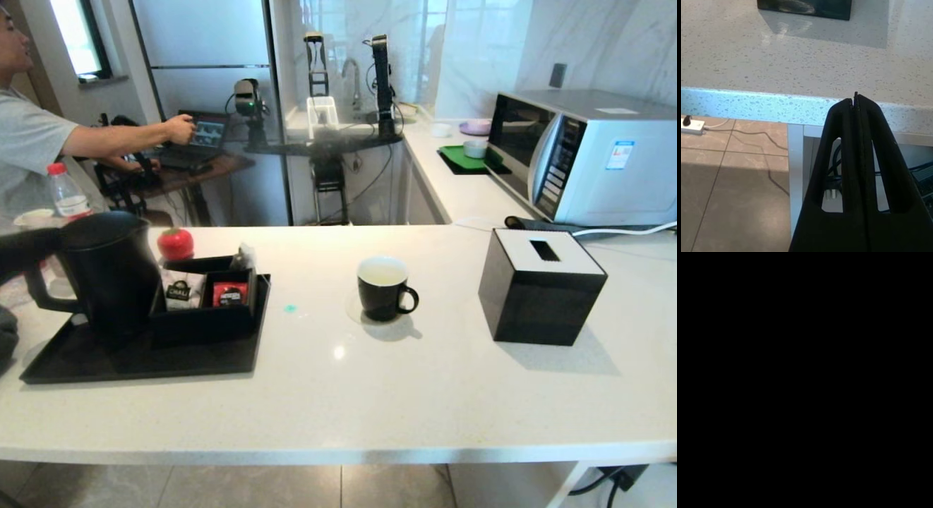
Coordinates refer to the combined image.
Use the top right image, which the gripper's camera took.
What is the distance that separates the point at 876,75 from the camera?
1.089ft

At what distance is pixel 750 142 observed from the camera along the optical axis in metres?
1.262

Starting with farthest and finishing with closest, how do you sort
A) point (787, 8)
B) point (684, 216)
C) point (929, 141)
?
1. point (684, 216)
2. point (787, 8)
3. point (929, 141)

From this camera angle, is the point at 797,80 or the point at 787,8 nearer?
the point at 797,80

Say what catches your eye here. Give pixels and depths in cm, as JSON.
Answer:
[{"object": "counter", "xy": [826, 53], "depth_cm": 36.0}]

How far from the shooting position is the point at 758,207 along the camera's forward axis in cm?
108.3

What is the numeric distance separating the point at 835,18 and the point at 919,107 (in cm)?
17.9

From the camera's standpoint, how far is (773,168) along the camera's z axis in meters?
1.182

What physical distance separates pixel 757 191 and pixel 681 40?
809mm

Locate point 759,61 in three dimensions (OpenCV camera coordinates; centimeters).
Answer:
(-4.8, -6.8, 34.9)

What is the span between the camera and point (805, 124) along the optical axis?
0.321m

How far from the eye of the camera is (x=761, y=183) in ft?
3.746

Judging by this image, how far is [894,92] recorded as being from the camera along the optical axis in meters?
0.313

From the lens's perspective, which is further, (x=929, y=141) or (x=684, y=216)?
(x=684, y=216)

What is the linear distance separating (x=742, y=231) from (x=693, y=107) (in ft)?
2.586

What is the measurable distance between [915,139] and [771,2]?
249 mm

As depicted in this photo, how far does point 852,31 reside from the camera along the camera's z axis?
0.391m

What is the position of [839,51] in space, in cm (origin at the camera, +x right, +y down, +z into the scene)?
(3.7, -8.4, 36.3)
